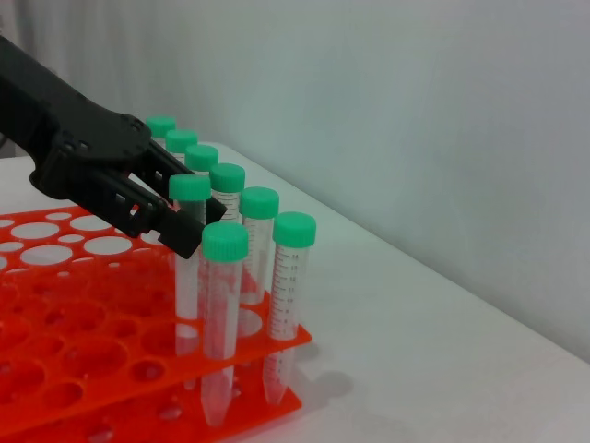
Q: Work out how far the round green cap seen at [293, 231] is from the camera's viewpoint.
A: 24.8 cm from the camera.
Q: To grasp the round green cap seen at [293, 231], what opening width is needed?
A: Somewhere near 1.9 cm.
